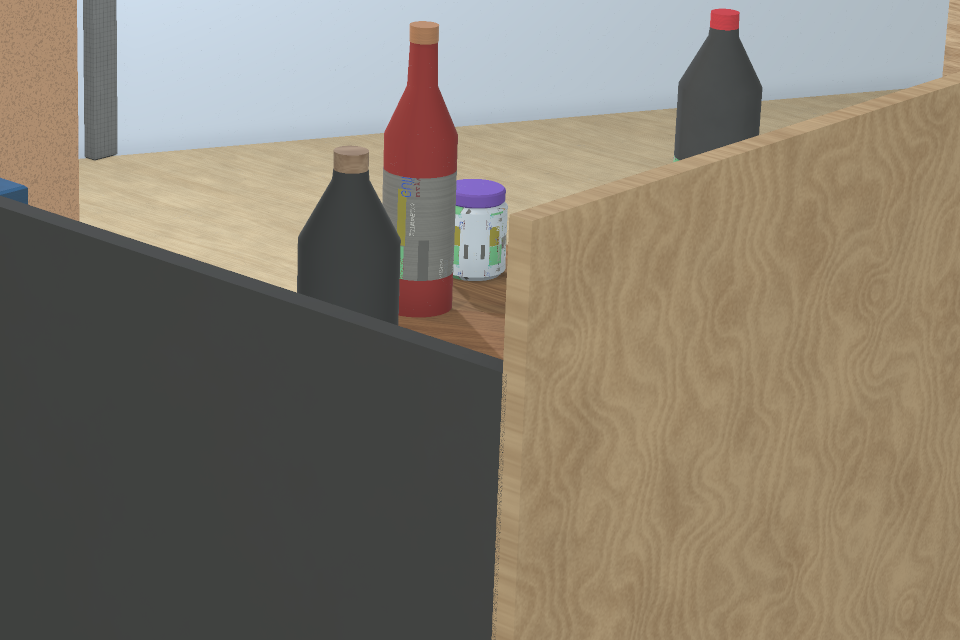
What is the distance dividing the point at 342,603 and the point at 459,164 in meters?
3.60

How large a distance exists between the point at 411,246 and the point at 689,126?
0.32 m

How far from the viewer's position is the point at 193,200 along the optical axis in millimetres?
5372

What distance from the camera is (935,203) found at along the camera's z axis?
2310 millimetres

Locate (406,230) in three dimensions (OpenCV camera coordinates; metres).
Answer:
(-0.075, -0.092, 2.875)

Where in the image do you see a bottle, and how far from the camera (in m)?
(422,181), 2.856 m

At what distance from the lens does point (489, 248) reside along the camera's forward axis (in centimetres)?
301.8

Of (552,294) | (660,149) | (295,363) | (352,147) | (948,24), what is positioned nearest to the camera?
(552,294)

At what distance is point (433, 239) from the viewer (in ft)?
9.45

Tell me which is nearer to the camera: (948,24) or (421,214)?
(421,214)

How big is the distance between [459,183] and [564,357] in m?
1.09

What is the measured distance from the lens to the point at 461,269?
302.4 centimetres

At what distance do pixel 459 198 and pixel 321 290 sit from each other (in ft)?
2.13

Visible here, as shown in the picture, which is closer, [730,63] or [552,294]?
[552,294]

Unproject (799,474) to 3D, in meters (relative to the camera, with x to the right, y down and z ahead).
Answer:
(0.256, 0.124, 2.248)

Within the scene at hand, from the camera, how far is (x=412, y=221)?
2.87 meters

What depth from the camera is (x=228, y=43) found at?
5664 millimetres

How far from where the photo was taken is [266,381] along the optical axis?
2103 millimetres
